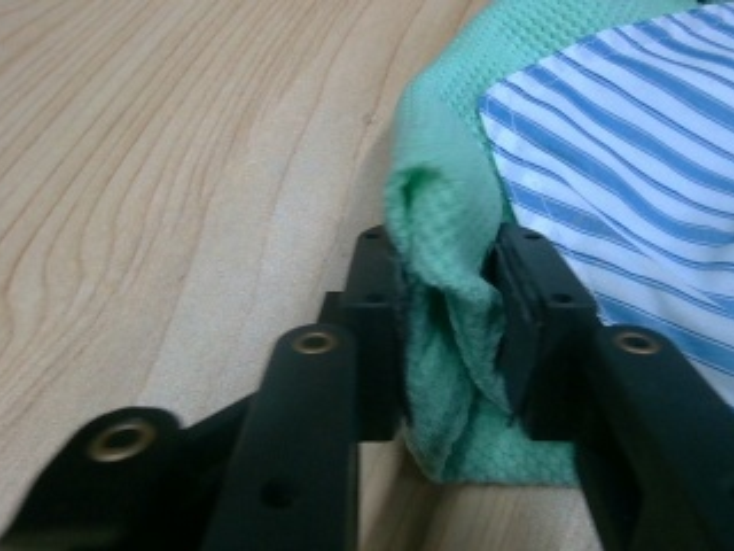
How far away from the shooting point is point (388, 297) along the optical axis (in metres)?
0.078

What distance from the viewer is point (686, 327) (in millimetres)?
89

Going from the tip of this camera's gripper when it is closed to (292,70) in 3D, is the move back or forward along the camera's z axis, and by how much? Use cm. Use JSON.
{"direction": "forward", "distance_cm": 3.6}

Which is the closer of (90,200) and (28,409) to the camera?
(28,409)

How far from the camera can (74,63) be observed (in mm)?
150

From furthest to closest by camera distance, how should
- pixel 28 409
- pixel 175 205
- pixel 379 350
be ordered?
pixel 175 205
pixel 28 409
pixel 379 350

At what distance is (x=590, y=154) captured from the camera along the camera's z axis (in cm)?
11.1

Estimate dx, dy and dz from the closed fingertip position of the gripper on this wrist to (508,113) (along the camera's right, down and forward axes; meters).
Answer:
(0.012, -0.040, 0.003)

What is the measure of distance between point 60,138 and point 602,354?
14.2cm

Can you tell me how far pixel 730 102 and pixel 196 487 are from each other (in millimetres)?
146

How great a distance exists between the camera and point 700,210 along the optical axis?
105 millimetres

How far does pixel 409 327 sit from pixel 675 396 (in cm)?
4.1

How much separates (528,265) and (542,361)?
1.8 centimetres

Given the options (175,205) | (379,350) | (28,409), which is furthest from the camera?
(175,205)

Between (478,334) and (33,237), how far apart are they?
0.355ft

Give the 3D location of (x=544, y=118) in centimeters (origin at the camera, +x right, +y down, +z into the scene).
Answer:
(4.2, -3.7, 11.4)

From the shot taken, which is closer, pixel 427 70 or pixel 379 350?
pixel 379 350

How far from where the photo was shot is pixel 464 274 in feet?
0.288

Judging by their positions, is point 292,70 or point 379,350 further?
point 292,70

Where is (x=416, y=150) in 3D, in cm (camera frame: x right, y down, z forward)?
(1.0, -2.4, 9.4)

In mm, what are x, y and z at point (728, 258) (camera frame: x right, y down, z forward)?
(76, -4, 97)

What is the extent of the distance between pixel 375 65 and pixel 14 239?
0.103 metres

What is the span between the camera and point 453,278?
86 millimetres

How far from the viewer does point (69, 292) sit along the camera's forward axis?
119 millimetres

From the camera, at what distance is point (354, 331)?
0.076m

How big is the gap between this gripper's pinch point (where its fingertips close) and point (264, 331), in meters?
0.044

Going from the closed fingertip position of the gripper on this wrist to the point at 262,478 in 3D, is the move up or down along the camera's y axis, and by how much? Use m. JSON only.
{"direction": "down", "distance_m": 0.019}
